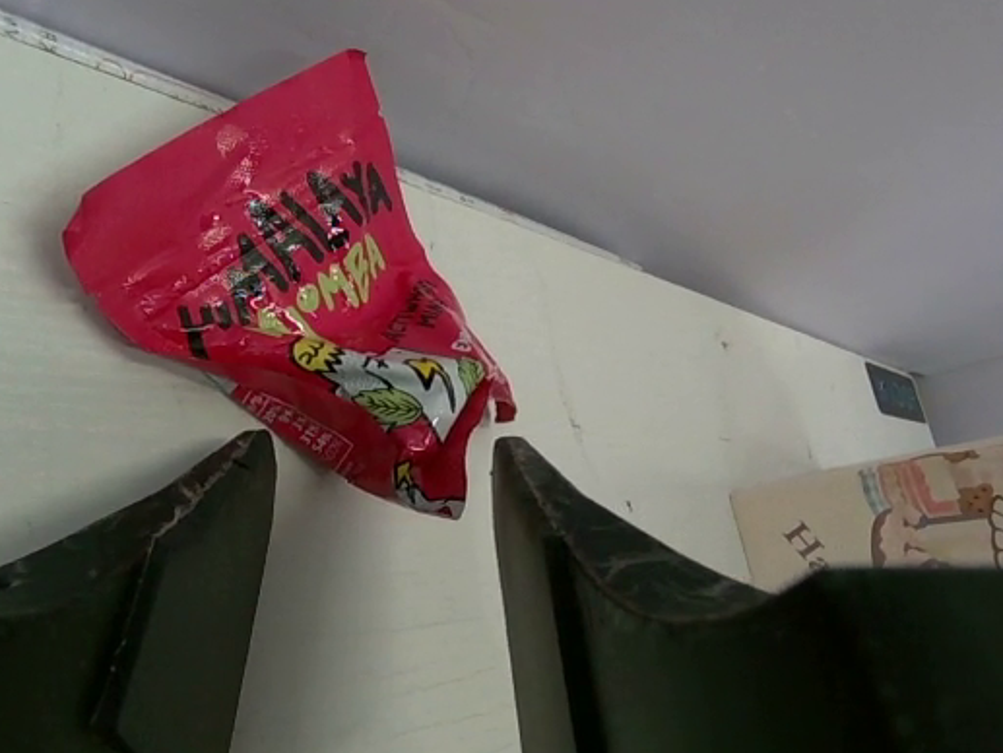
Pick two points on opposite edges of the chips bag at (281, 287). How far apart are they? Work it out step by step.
Actual span ≈ 8.1 cm
Edge pixels: (200, 125), (384, 495)
Span in pixels = √((384 - 200)² + (495 - 125)²) = 413 px
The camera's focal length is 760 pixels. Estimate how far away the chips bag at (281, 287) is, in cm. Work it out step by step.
Distance = focal length · actual span / span in pixels = 760 · 8.1 / 413 = 14.9 cm
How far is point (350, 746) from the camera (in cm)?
14.7
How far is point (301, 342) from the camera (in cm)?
15.2
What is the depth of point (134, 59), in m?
0.170
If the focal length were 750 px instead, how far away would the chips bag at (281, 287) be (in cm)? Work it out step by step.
Distance = focal length · actual span / span in pixels = 750 · 8.1 / 413 = 14.7 cm
